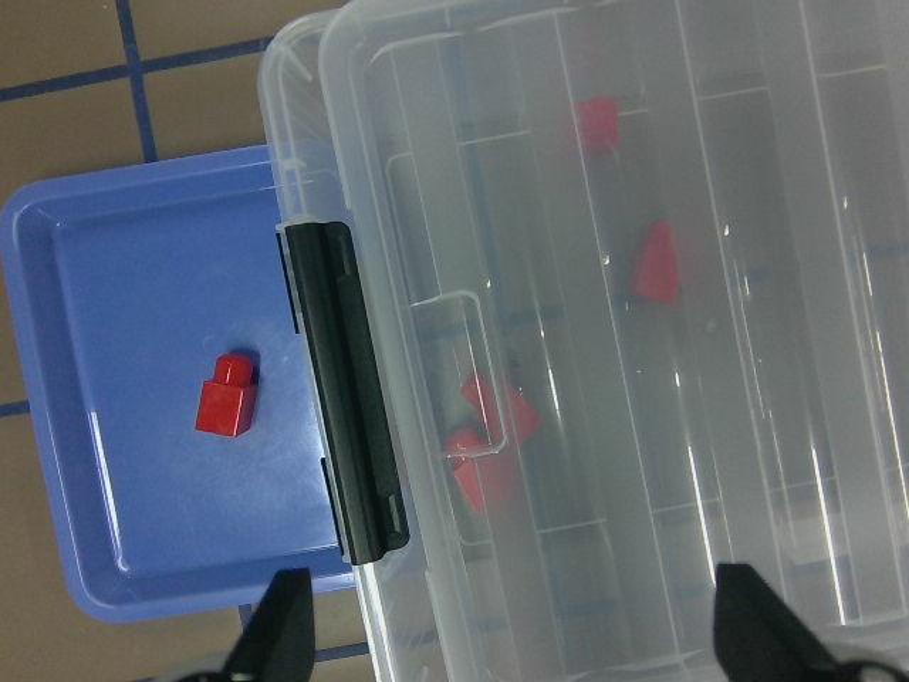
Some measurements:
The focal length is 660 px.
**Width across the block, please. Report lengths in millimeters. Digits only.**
38

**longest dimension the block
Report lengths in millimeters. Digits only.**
62

